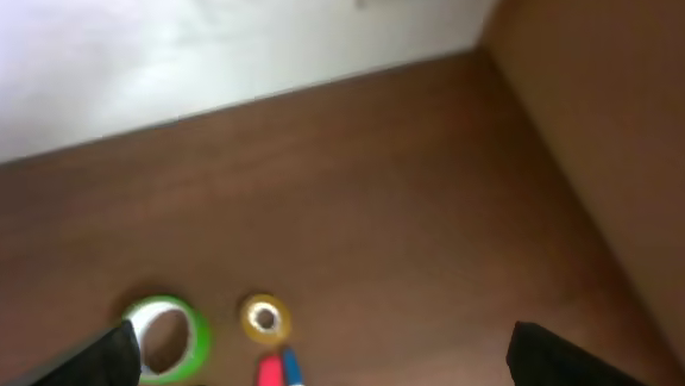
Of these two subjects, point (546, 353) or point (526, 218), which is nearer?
point (546, 353)

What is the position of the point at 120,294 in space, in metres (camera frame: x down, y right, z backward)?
(0.126, -0.275, -0.463)

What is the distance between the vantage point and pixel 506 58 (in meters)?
0.621

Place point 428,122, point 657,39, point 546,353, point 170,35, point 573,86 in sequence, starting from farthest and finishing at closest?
point 428,122 > point 573,86 > point 170,35 > point 657,39 > point 546,353

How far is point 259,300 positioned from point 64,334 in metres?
0.237

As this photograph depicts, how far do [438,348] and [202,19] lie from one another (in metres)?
0.477

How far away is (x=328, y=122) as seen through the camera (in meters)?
0.584

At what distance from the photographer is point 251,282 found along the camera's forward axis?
0.478m

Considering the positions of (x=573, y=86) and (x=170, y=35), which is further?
(x=573, y=86)

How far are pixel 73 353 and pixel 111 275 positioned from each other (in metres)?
0.474

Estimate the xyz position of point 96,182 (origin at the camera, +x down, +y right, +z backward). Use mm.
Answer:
(-14, -344, -524)

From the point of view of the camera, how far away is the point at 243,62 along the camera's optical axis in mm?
526

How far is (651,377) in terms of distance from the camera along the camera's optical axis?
1.493ft

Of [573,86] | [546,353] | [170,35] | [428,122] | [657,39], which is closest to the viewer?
[546,353]

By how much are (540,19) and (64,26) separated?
1.917 ft

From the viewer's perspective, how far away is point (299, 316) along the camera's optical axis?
464mm

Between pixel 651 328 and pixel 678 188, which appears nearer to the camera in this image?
pixel 678 188

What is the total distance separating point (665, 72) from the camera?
1.284 ft

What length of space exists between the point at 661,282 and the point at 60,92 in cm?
76.7

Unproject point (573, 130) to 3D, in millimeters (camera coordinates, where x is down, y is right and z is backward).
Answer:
(-83, 309, -527)

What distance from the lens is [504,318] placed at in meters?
0.474

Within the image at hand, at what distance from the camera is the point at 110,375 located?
0.259ft

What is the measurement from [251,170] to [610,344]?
50.3 centimetres
